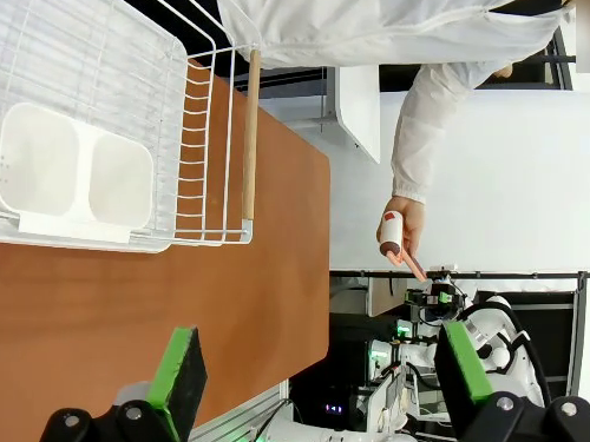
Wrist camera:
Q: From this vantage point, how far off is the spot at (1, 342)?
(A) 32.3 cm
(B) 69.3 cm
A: (A)
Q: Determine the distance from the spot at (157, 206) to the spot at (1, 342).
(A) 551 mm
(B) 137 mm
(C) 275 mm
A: (C)
